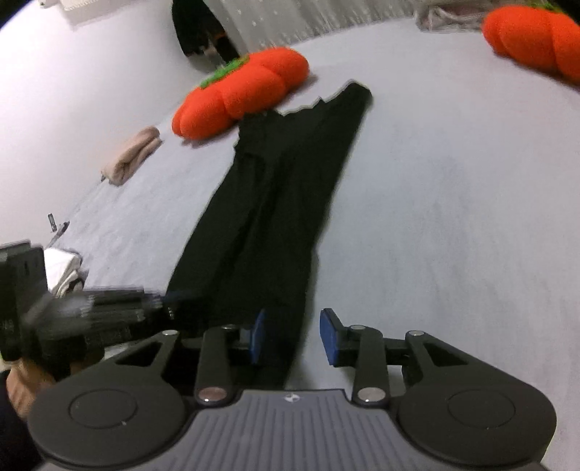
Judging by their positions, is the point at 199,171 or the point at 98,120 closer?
the point at 199,171

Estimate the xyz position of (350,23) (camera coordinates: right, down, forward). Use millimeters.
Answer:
(493, -1905, 1612)

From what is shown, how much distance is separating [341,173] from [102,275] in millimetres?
435

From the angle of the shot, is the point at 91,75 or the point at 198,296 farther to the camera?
the point at 91,75

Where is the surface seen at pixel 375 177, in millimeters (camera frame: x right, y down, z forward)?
(83, -74, 254)

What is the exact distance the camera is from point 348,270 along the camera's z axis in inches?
8.00

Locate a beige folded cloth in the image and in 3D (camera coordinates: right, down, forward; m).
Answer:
(132,156), at (-0.525, -0.318, 0.747)

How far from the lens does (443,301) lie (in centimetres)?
15.5

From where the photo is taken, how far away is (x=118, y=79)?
148.6 cm

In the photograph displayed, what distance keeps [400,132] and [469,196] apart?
0.14 m

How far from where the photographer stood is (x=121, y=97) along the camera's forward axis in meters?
1.56

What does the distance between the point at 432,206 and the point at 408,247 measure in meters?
0.05

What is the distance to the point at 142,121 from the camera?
175.8cm

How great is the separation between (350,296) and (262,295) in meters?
0.07

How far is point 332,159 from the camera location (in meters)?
0.30

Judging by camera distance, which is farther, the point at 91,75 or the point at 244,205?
the point at 91,75

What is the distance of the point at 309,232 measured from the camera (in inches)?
9.50

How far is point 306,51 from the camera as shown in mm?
886
